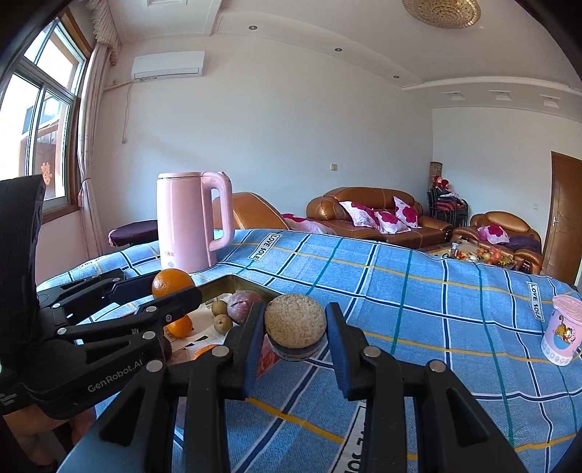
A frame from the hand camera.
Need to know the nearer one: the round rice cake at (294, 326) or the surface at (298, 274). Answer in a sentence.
The closer one is the round rice cake at (294, 326).
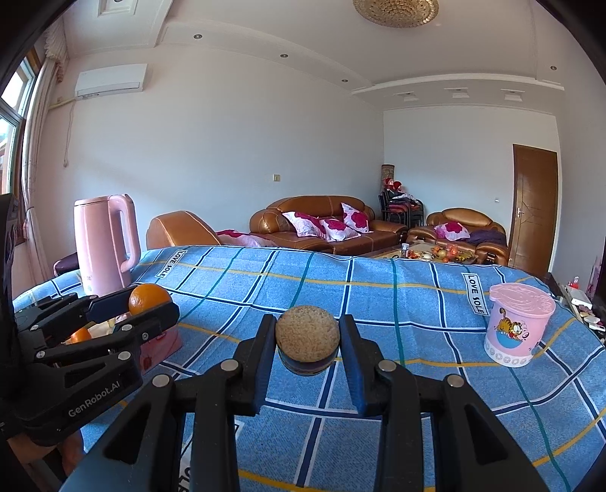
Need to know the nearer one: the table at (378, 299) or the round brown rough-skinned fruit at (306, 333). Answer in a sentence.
The closer one is the round brown rough-skinned fruit.
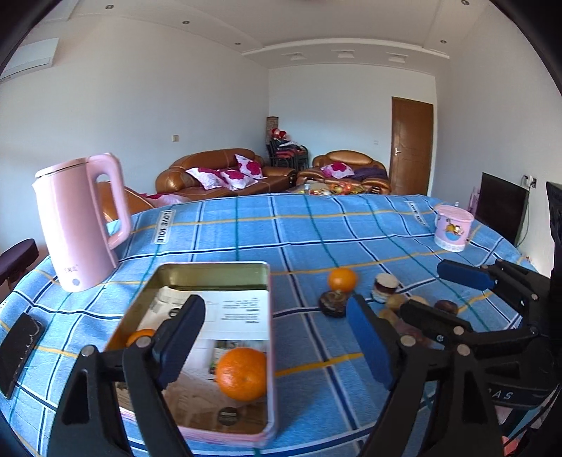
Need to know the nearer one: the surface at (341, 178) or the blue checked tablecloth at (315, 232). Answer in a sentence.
The closer one is the blue checked tablecloth at (315, 232).
